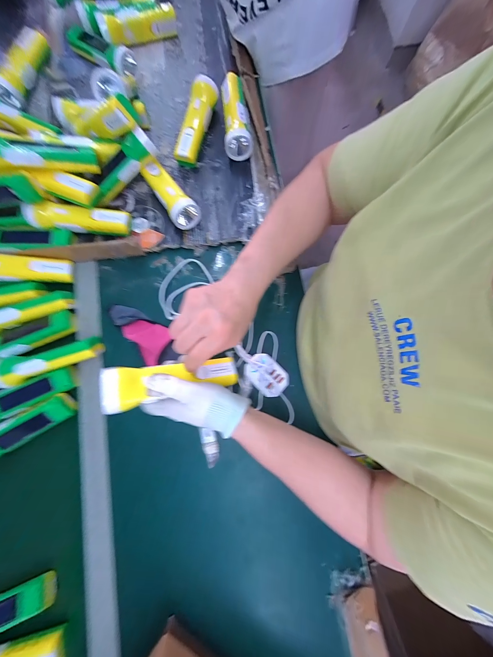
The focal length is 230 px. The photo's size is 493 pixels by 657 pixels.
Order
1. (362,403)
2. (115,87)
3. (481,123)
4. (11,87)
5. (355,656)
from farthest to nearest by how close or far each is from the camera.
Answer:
(11,87)
(115,87)
(355,656)
(362,403)
(481,123)

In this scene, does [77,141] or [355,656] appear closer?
[355,656]

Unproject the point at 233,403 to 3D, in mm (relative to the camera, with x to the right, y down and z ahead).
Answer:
(-16, 91, 276)

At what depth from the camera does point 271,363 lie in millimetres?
392

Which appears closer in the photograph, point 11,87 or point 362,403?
point 362,403

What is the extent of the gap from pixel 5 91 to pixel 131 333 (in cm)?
56.9

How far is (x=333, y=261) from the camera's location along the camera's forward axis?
0.981ft

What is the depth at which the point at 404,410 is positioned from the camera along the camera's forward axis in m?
0.205

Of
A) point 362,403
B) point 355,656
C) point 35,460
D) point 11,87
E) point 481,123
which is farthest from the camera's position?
point 35,460

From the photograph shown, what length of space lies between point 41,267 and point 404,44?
2282mm

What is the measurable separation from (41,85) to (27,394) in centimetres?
65.7

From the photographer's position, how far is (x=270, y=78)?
21.44 inches

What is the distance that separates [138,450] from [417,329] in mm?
541

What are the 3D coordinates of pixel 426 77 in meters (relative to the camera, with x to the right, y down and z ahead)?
(1.006, -1.406, 1.283)

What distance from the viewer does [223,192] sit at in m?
0.471

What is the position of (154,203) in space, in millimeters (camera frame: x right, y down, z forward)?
(-185, -252, 464)

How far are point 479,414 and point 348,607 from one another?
0.400m

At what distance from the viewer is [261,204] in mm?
462

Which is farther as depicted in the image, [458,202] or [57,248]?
[57,248]

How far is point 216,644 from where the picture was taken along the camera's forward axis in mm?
347

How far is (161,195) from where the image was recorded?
436 mm

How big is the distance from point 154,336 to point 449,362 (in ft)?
1.297

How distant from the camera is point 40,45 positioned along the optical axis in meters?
0.497
